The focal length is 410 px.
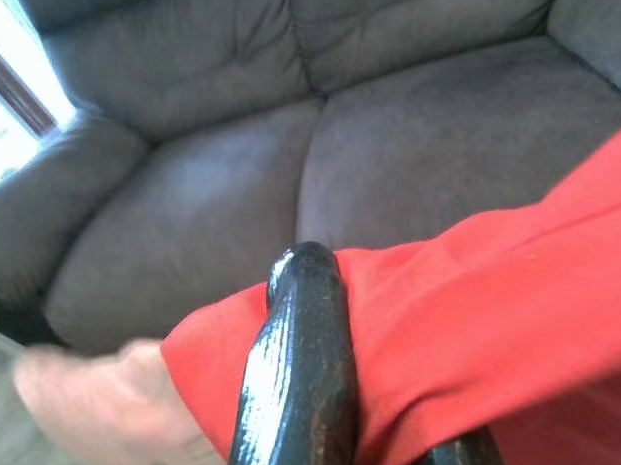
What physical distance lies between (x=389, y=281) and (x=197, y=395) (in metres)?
0.046

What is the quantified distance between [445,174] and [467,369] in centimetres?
50.1

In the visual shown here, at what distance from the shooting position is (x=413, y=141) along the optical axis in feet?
1.909

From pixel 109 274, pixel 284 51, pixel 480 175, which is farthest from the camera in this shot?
pixel 284 51

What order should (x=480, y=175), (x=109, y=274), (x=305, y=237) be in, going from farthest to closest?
(x=109, y=274), (x=305, y=237), (x=480, y=175)

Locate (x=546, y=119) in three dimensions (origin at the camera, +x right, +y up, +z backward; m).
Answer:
(0.306, 0.147, -0.519)

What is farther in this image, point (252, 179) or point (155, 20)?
point (155, 20)

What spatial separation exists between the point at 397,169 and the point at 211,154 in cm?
41.9

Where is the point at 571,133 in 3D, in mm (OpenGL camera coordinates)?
(320, 121, -491)

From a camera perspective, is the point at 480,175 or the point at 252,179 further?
the point at 252,179

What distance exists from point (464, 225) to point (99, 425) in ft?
2.637

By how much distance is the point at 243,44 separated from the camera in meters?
0.884

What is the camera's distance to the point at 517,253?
0.201 feet

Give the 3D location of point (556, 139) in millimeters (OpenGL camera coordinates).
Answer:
(302, 114, -492)

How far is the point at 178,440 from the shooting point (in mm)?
693

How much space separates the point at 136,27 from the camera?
0.910 meters

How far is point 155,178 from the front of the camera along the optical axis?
0.836 meters

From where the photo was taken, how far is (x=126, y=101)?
974 millimetres

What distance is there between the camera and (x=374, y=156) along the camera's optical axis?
595 mm

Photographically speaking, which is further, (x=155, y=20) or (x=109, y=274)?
(x=155, y=20)

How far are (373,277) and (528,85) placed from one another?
63.6 cm

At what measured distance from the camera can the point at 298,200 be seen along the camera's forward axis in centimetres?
62.6

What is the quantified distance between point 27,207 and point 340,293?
90.1 centimetres
